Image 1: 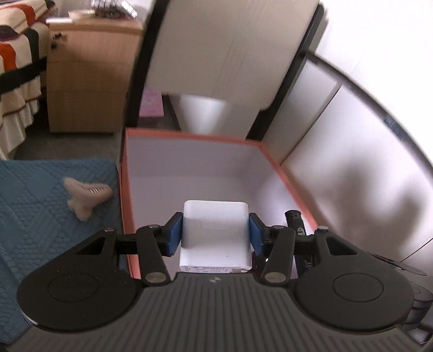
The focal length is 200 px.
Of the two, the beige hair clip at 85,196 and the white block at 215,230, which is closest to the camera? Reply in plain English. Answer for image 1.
Measured from the camera, the closer of the beige hair clip at 85,196 and the white block at 215,230 is the white block.
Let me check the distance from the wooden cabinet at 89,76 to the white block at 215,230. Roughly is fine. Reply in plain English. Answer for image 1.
The distance from the wooden cabinet at 89,76 to the white block at 215,230 is 88 cm.
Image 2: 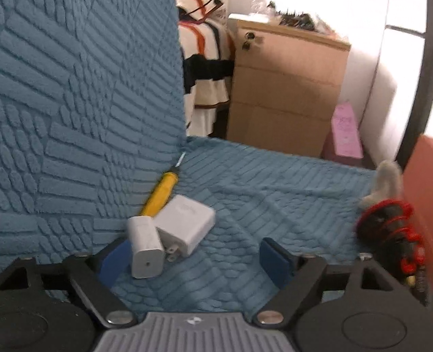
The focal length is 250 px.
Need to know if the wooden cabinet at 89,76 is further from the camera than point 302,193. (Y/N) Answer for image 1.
Y
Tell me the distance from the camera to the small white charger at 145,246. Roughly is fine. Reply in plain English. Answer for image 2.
Along the camera's viewing axis, the small white charger at 145,246 is 20 cm out.
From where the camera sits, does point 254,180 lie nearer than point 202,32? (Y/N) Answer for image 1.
N
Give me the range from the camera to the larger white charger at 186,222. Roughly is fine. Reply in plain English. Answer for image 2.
The distance from the camera to the larger white charger at 186,222 comes out to 25 cm.
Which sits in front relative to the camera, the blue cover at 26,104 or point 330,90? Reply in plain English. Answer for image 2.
Of the two, the blue cover at 26,104 and point 330,90, the one nearest the camera is the blue cover at 26,104.
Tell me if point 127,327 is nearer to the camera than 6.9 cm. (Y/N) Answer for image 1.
Y
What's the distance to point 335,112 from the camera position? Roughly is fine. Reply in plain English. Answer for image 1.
In camera coordinates, point 335,112 has a depth of 34 cm.
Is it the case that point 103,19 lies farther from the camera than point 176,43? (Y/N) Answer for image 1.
Y
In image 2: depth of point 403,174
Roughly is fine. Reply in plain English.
The scene depth at point 403,174 is 34 cm.
